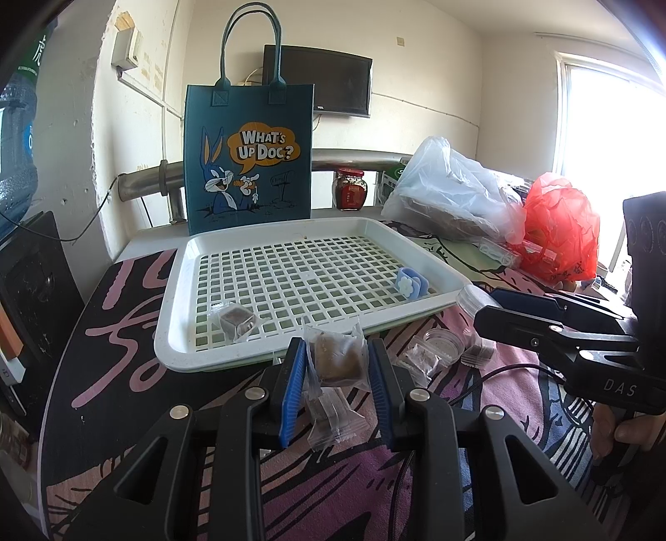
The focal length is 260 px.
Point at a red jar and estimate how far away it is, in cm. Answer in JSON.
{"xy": [350, 188], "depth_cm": 58.6}
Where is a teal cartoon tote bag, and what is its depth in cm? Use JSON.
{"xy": [248, 137], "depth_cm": 42.1}
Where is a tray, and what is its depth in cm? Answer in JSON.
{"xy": [324, 273], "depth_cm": 31.4}
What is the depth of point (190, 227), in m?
0.434
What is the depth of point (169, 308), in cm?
19.3
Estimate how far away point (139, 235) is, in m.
0.437
